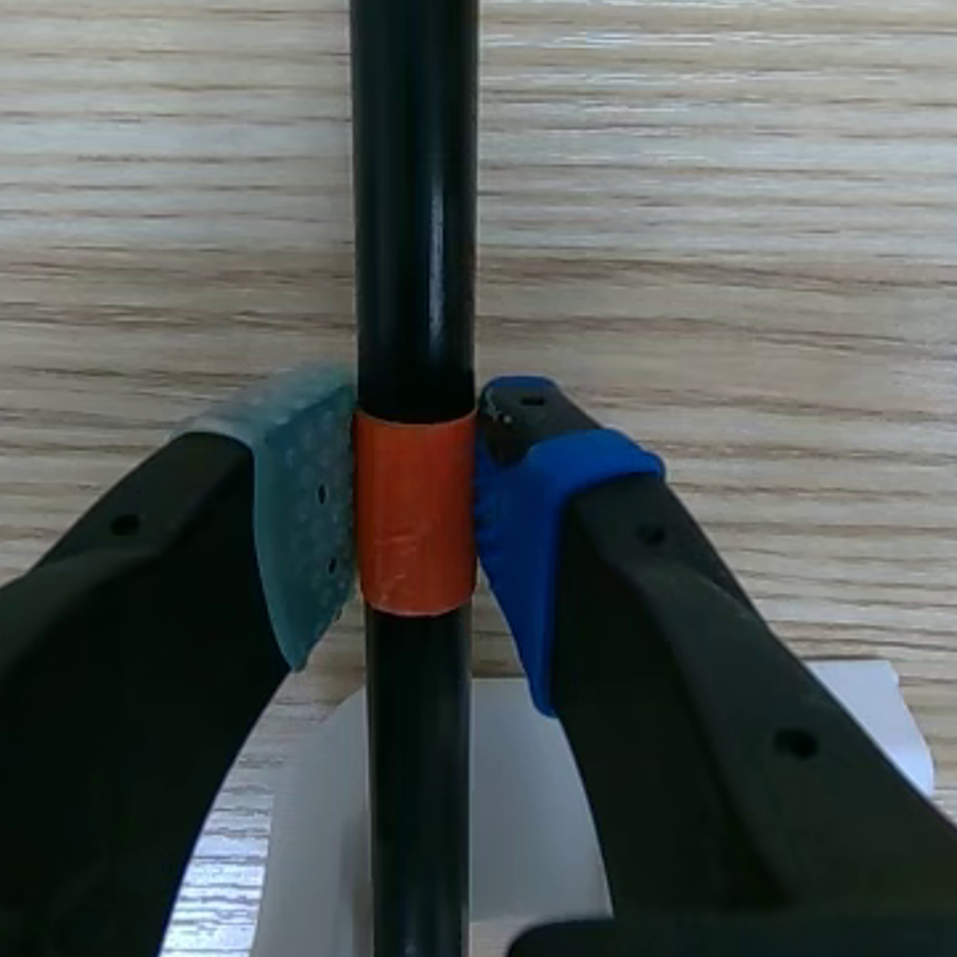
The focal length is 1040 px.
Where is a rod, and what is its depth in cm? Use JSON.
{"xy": [414, 70], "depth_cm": 9.2}
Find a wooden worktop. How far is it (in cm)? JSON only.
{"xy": [926, 149], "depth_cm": 11.7}
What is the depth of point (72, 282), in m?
0.12
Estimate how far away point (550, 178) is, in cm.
11.7
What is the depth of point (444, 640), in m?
0.11
